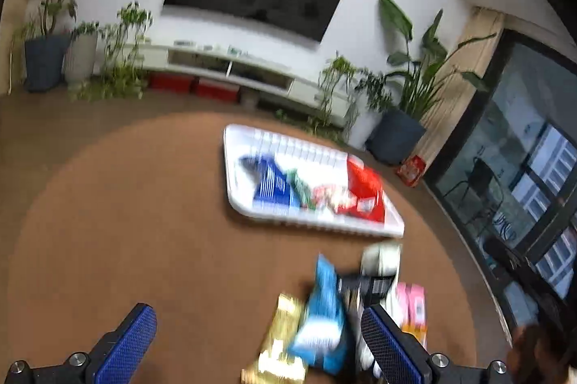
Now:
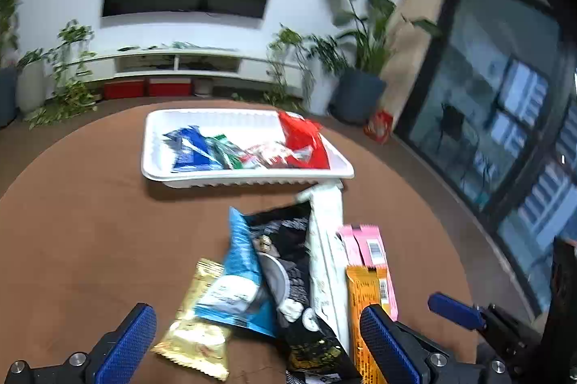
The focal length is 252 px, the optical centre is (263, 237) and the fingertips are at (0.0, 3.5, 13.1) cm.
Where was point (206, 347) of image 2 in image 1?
[288, 380]
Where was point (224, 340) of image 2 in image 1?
[304, 375]
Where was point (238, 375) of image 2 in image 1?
out of view
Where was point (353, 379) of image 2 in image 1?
out of view
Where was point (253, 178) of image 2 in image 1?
[323, 223]
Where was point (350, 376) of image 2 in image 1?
out of view
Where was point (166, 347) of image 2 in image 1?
[252, 377]
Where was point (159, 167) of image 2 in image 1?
[236, 192]
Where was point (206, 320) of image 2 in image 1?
[292, 356]
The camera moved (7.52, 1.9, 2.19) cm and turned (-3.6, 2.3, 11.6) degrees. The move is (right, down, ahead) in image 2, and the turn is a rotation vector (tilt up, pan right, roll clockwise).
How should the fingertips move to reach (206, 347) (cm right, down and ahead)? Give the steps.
In image 1: (288, 380)
Lens distortion: too large to triangulate
Depth ≈ 16.7 cm
Right of the camera ≈ -4.2 cm
Down from the camera ≈ 8.0 cm
Offset = (right, down, depth) - fingertips = (-4.2, 8.0, 16.7) - (0.0, 3.5, 13.1) = (-4.2, 4.5, 3.6) cm
Between the fingers? no
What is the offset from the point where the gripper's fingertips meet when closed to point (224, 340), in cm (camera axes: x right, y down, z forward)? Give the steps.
In image 1: (304, 375)
Lens distortion: too large to triangulate
Depth ≈ 17.7 cm
Right of the camera ≈ -2.9 cm
Down from the camera ≈ 7.8 cm
Offset = (right, down, depth) - fingertips = (-2.9, 7.8, 17.7) - (0.0, 3.5, 13.1) = (-2.9, 4.3, 4.6) cm
Between the fingers? no
